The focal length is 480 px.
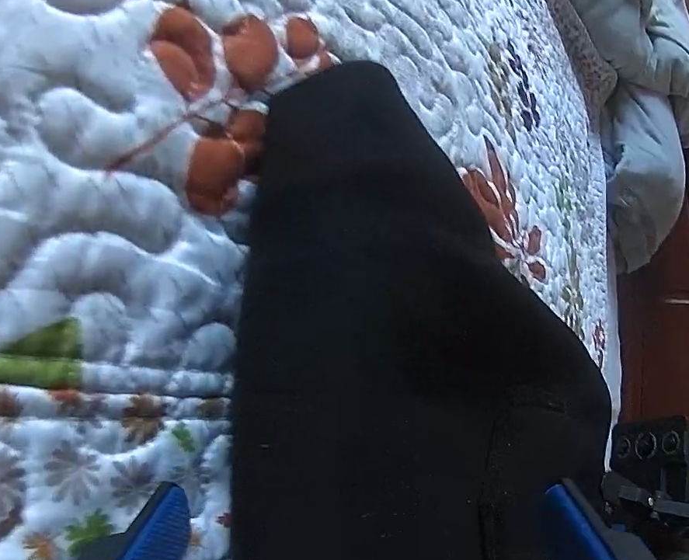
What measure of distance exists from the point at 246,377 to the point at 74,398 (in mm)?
41

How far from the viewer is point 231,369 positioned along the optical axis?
0.397 ft

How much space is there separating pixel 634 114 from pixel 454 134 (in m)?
0.728

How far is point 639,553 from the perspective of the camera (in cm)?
6.6

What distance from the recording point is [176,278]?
0.105m

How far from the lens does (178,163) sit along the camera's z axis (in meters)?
0.106

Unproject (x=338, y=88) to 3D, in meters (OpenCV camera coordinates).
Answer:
(-0.002, -0.055, 0.128)

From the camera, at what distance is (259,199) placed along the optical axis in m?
0.120

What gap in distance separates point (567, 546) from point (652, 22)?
3.321ft

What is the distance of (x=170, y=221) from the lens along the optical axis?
0.105 meters

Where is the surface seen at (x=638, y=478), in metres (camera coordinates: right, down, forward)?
(0.237, 0.152, 0.306)

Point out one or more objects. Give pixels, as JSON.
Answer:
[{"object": "black pants", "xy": [382, 413]}]

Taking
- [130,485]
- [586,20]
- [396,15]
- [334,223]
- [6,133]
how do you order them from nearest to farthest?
[6,133] < [130,485] < [334,223] < [396,15] < [586,20]

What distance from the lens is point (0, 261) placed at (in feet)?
0.232

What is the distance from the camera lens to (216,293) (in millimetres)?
116

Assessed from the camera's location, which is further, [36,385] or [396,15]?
[396,15]

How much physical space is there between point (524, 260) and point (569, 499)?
0.793 feet

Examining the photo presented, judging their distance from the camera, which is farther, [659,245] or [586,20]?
[659,245]
